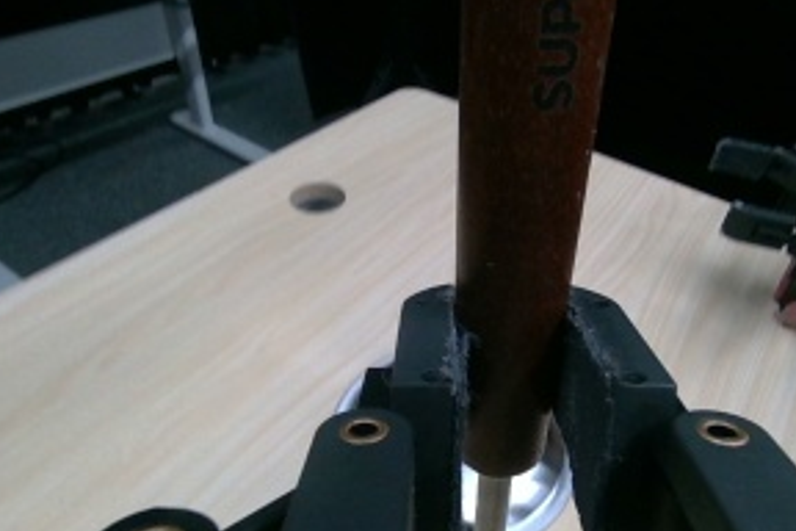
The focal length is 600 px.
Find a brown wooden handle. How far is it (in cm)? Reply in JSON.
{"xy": [537, 9], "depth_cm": 6.8}
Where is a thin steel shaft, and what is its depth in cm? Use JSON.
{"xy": [490, 485], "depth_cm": 12.4}
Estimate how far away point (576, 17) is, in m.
0.069
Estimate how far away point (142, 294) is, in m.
0.435
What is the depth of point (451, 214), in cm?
54.2
